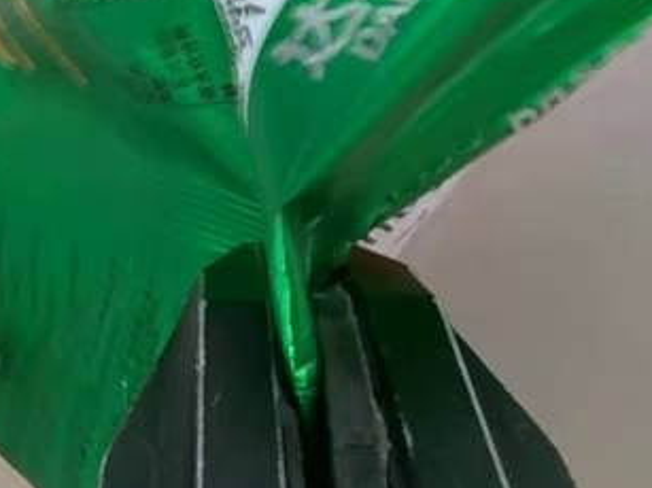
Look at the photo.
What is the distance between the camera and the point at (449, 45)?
About 6.9 centimetres
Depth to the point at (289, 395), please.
About 6.7 centimetres
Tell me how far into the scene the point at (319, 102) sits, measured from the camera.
About 7.4 centimetres
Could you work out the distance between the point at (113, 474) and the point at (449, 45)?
About 4.2 centimetres
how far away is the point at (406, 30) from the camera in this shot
About 7.0 centimetres
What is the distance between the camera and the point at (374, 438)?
About 6.5 centimetres
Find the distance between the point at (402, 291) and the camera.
About 7.5 centimetres
